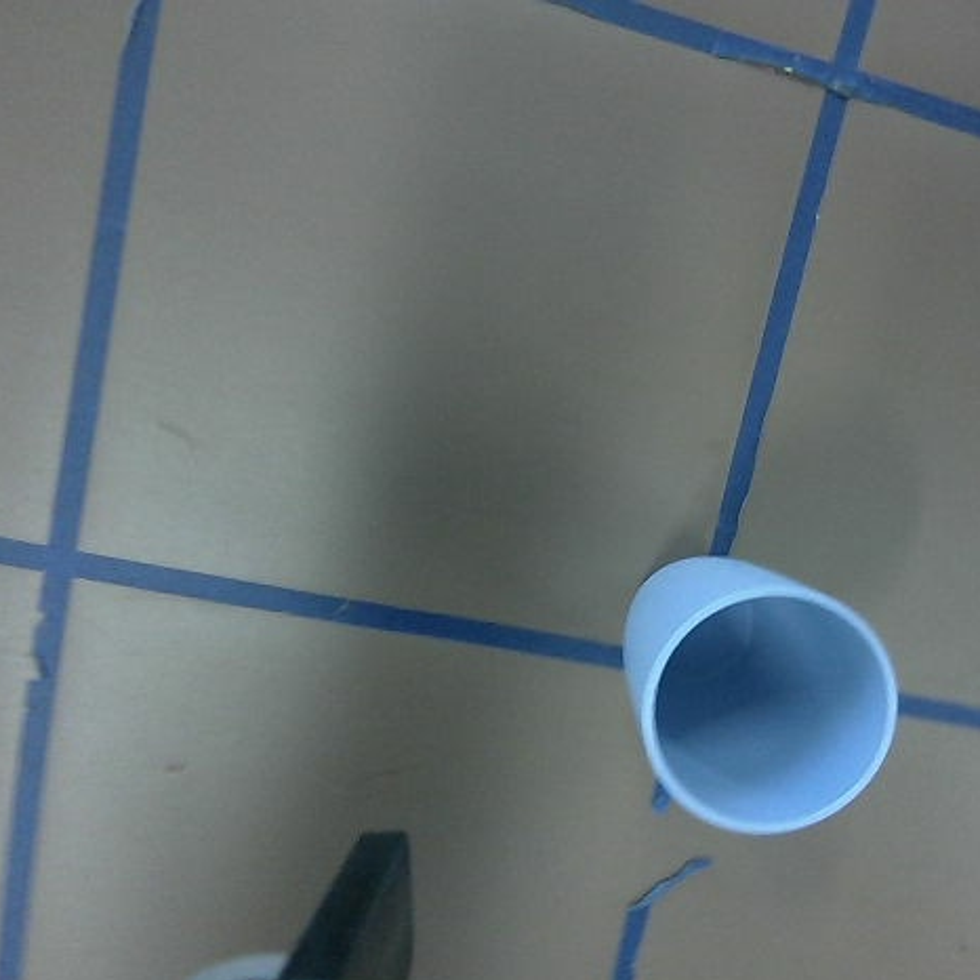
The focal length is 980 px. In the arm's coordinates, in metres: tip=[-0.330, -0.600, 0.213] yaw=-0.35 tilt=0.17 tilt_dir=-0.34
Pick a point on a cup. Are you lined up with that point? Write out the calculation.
Cup: pixel (760, 684)
Spot straight below the gripper: (560, 592)
Error right in the image ≈ 0.076 m
Error up in the image ≈ -0.037 m
Image right, in the arm's axes = (cos(yaw), sin(yaw)) = (cos(-0.35), sin(-0.35)) = (0.939, -0.343)
Image up, in the arm's axes = (-sin(yaw), cos(yaw)) = (0.343, 0.939)
Move = error right * image right + error up * image up = 0.076 * (0.939, -0.343) + (-0.037) * (0.343, 0.939) = (0.059, -0.061) m
New position = tip + move = (-0.330, -0.600) + (0.059, -0.061) = (-0.271, -0.661) m
Length of the move = sqrt(0.059^2 + (-0.061)^2) = 0.085 m
Lined up (within 0.02 m)? 0.085 >= 0.02, so no
